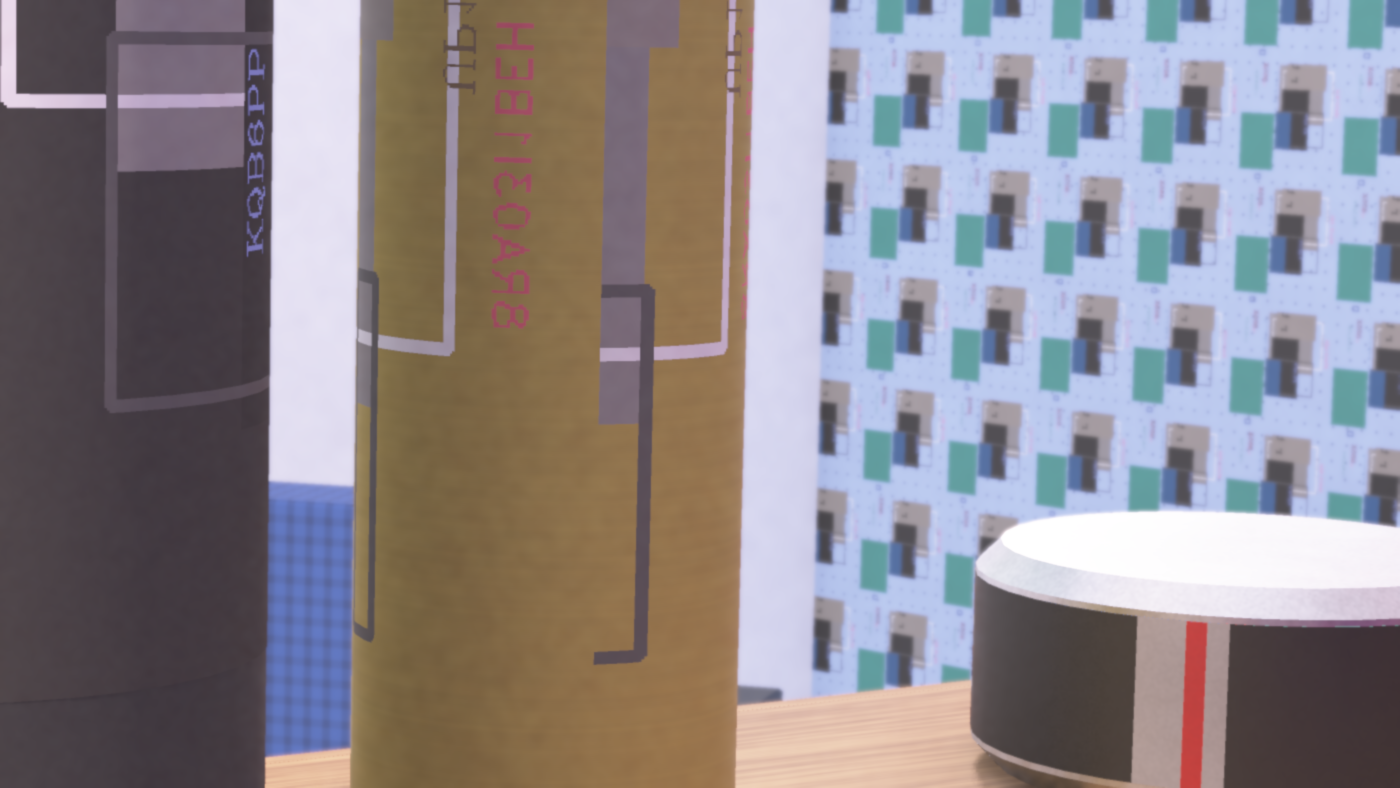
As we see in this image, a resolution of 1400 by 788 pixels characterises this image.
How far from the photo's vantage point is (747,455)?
5011mm

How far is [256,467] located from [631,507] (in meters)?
0.063

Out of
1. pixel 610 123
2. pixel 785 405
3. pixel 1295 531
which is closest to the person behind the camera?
pixel 610 123

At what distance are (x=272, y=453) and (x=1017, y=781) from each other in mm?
3896

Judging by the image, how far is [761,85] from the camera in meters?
4.961

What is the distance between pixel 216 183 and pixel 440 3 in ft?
0.211

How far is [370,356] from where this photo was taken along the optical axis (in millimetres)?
472

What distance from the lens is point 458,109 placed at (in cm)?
45.6

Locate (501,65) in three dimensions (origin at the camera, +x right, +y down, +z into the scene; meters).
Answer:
(-0.025, -0.042, 0.454)

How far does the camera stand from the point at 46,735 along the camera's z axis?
0.392 metres

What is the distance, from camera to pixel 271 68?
0.417 m

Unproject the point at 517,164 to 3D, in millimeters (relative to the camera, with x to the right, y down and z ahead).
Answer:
(-23, -29, 455)

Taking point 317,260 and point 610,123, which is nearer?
point 610,123

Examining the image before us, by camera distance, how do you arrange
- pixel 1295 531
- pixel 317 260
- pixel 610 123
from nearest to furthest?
pixel 610 123, pixel 1295 531, pixel 317 260

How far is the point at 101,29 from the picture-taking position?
387mm

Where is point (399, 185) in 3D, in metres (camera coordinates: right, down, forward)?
(-0.039, -0.027, 0.463)

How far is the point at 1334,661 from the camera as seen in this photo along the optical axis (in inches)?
20.35

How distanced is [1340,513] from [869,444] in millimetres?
800

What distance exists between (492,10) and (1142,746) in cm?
15.3

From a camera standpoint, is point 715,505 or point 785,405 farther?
point 785,405

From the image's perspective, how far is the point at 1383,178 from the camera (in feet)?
14.475

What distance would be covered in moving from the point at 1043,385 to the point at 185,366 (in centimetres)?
444.6
